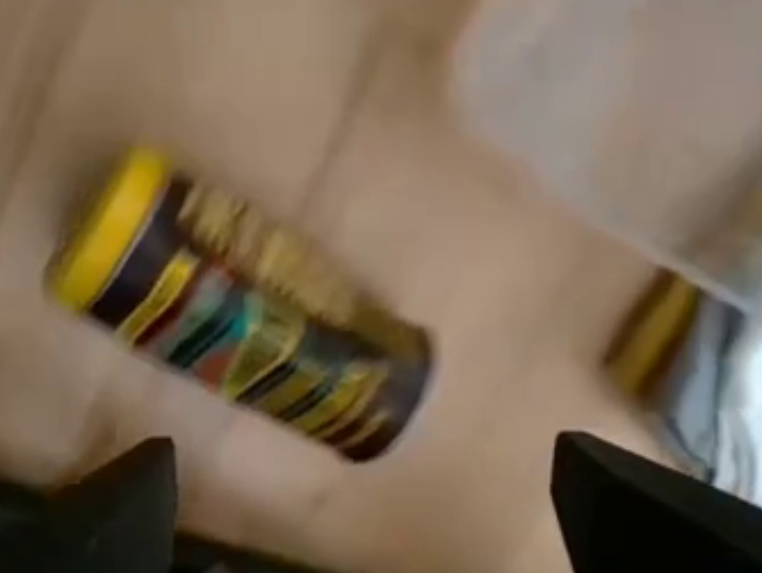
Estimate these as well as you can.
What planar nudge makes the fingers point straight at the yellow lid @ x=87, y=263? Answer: Left: 6.2 cm / up: 1.1 cm.
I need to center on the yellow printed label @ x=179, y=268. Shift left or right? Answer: Left.
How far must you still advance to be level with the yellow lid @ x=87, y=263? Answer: 8.1 cm.
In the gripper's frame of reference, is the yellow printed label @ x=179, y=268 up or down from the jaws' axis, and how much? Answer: Up: 0.9 cm.
